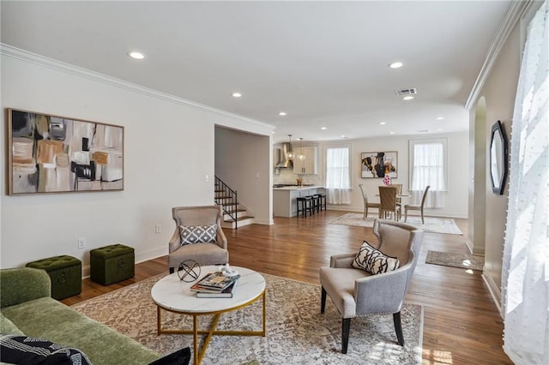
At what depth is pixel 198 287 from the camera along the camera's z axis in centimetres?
204

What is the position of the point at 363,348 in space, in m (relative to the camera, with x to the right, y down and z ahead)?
(0.67, 1.24, 2.10)

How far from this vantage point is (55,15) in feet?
7.25

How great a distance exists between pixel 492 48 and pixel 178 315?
3.88 m

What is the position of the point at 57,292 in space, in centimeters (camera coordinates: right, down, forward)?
(-221, 112, 284)

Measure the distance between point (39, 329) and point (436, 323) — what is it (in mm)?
2916

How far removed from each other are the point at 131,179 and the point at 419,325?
3.81 m

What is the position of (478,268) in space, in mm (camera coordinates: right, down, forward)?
(2813, 1190, 3859)

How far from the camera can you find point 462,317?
8.38 ft

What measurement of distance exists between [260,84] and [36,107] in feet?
8.38

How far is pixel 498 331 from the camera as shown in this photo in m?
2.32

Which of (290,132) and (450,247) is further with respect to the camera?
(290,132)

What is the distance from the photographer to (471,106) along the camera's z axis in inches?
187

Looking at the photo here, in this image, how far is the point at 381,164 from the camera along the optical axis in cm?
930

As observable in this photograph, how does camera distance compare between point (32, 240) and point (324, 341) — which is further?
point (32, 240)

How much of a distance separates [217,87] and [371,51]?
2128 mm

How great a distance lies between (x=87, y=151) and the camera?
340cm

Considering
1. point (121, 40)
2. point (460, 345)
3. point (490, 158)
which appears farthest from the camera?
point (490, 158)

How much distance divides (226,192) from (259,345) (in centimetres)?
602

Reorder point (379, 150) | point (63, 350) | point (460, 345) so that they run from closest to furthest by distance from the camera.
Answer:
point (63, 350), point (460, 345), point (379, 150)

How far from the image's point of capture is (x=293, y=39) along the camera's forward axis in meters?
2.56

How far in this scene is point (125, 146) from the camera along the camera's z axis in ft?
12.6

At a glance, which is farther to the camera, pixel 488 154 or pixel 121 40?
pixel 488 154
